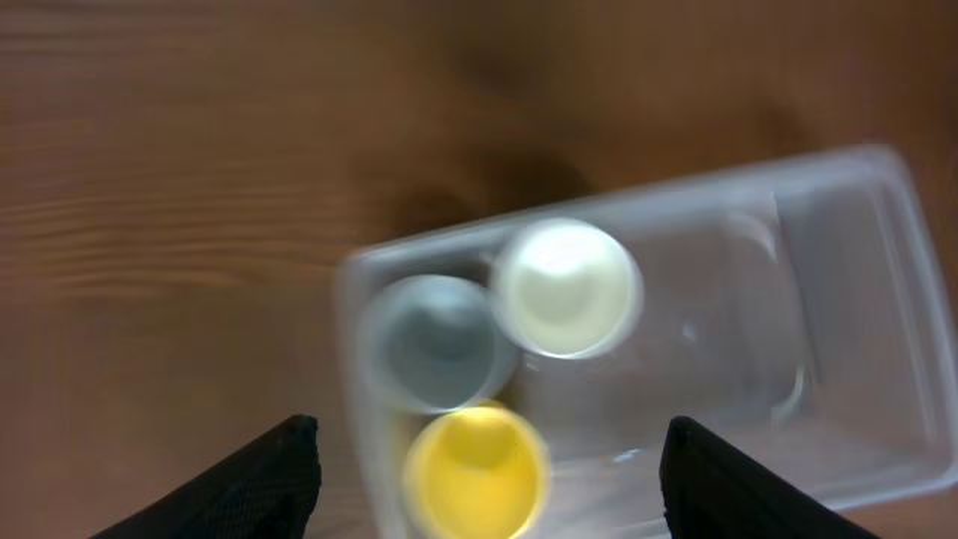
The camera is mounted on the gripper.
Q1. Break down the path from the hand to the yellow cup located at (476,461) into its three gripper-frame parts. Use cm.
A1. left by 0.4 centimetres, down by 17.2 centimetres, forward by 15.2 centimetres

